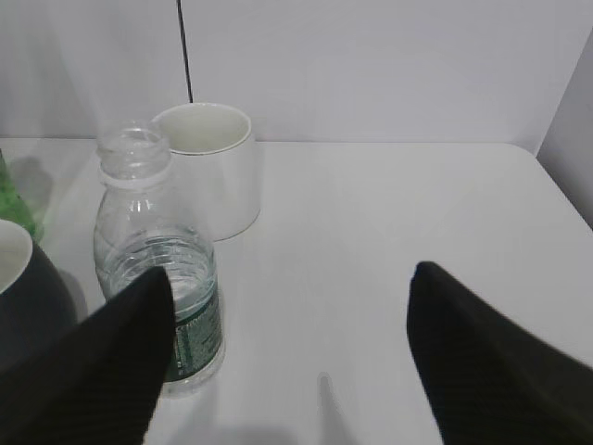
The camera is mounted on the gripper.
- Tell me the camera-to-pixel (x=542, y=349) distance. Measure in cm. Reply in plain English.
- Pixel (x=542, y=349) sits 7.8 centimetres from the camera.
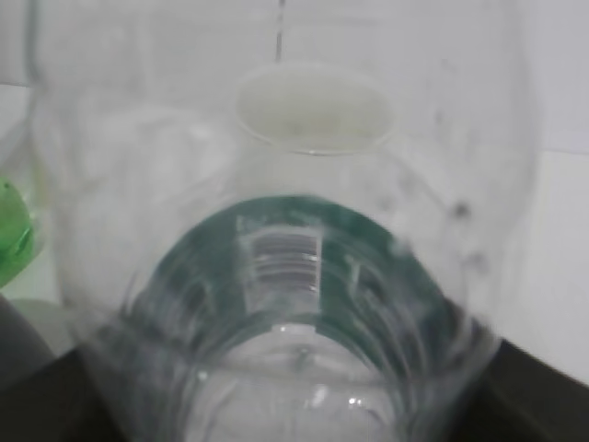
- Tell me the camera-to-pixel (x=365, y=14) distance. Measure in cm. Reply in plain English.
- Pixel (x=365, y=14) sits 29.9 centimetres from the camera.
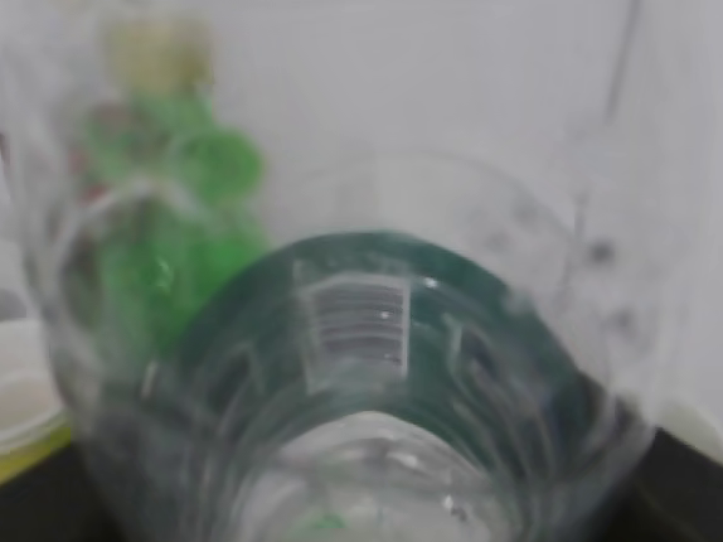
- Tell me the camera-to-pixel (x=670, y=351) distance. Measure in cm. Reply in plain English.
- Pixel (x=670, y=351) sits 35.3 centimetres from the camera.
